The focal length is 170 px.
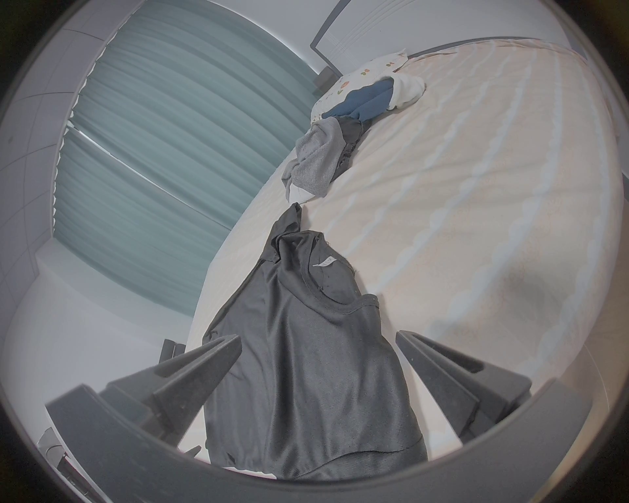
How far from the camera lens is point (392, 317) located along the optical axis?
5.90 inches

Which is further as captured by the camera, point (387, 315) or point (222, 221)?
point (222, 221)

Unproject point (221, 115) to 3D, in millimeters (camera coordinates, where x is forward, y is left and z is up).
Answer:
(1073, 776, 1145)

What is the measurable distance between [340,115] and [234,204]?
1441mm

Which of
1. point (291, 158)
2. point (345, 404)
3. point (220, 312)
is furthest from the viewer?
point (291, 158)

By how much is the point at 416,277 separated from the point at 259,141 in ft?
5.33

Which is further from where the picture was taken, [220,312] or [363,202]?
[220,312]

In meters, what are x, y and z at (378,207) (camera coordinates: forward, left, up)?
(0.235, -0.094, 0.064)

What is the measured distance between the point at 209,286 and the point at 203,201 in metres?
0.94

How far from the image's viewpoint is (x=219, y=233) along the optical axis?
164.0cm

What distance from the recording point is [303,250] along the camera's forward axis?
31.2cm

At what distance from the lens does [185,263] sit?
5.557 ft

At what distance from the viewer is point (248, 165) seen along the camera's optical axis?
138.3cm

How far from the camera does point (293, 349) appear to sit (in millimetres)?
218

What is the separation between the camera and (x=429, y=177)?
187 mm

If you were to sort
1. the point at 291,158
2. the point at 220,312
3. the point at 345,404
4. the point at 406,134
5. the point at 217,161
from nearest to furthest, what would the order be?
the point at 345,404 < the point at 406,134 < the point at 220,312 < the point at 291,158 < the point at 217,161

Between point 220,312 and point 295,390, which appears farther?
point 220,312

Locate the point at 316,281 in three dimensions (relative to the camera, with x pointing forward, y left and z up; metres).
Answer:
(0.253, -0.004, -0.045)

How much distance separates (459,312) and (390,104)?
17.73 inches

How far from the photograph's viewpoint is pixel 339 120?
349 millimetres

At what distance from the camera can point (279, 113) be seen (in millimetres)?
1210

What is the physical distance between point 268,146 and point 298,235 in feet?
4.63

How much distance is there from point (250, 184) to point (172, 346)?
2278 mm
